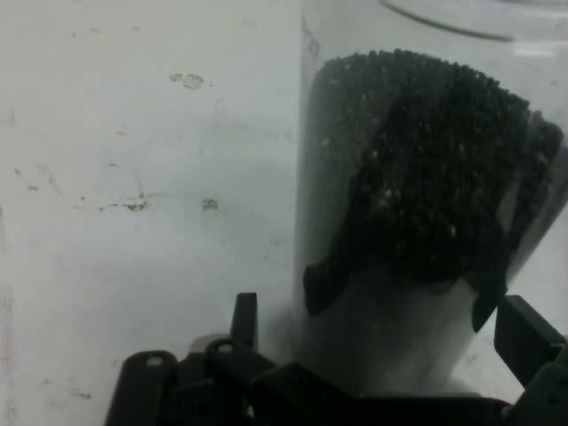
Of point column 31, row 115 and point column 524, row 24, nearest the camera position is point column 31, row 115.
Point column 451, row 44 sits 35 cm from the camera.
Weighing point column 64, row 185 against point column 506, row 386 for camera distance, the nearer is point column 506, row 386.
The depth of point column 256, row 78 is 32 cm.
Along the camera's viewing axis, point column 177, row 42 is 34 cm out.
